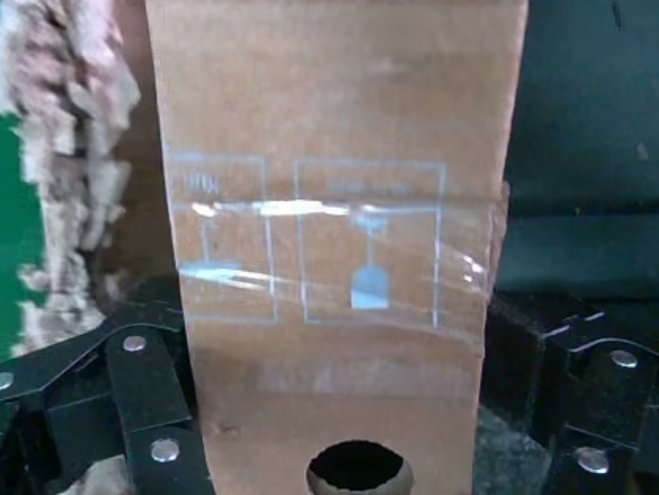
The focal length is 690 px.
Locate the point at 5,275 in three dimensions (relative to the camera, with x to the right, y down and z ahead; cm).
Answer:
(-19.6, 1.7, 40.1)

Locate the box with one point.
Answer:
[334,140]

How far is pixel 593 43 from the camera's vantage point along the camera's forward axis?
286 millimetres

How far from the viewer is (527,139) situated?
0.30 m

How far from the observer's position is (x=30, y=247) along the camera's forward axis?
392mm

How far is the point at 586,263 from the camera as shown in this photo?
0.29 metres

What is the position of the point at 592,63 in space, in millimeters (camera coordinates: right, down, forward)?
(108, -76, 288)

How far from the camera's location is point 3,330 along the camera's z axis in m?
0.41

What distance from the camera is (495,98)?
0.334ft

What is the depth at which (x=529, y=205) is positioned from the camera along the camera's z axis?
0.31 m

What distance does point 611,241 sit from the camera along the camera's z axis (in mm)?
288
